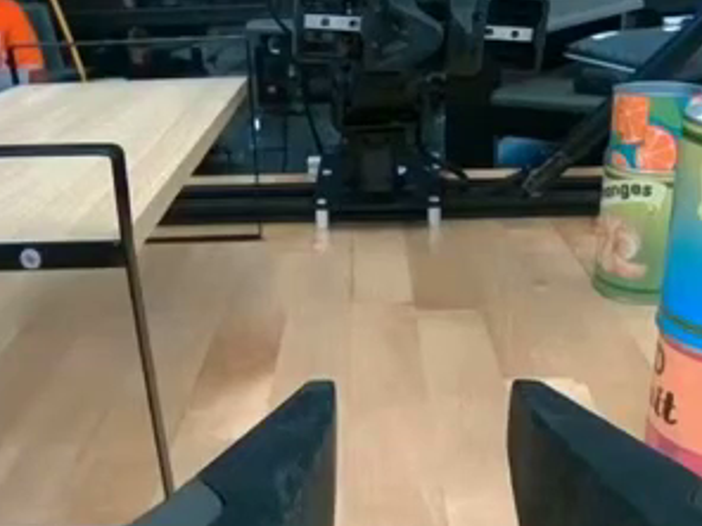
### Which object, the spot at pixel (409, 332) or the spot at pixel (539, 183), has more distance to the camera?
The spot at pixel (539, 183).

### Work out whether the spot at pixel (487, 351) or the spot at pixel (503, 43) is the more distant one.
The spot at pixel (503, 43).

### Tell me if the spot at pixel (525, 463) is farther away than the spot at pixel (463, 413).
No.

### Determine the distance from the spot at pixel (487, 351) to the spot at pixel (522, 283). In inches, please.
About 4.9 inches.

### What's the range from the camera to the spot at pixel (522, 283) (inches)?
About 24.5 inches.

### Based on this photo, what's the distance between the spot at pixel (525, 463) and the spot at pixel (463, 413) (inches)?
About 14.0 inches.

### what is distance between the spot at pixel (503, 43) and the spot at pixel (539, 183)
In inches, please.
About 7.3 inches.

